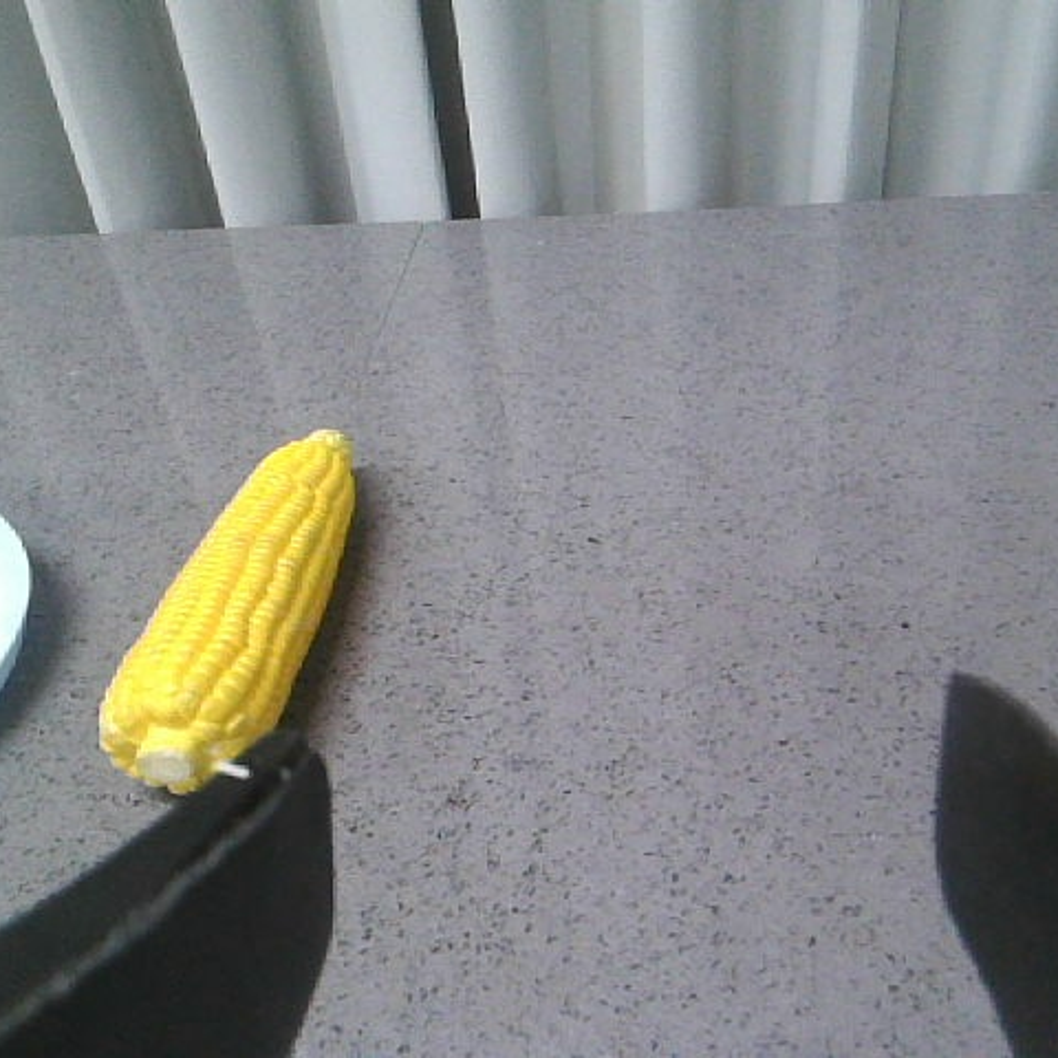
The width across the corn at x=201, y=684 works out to 5 cm.
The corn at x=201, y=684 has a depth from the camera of 32 cm.
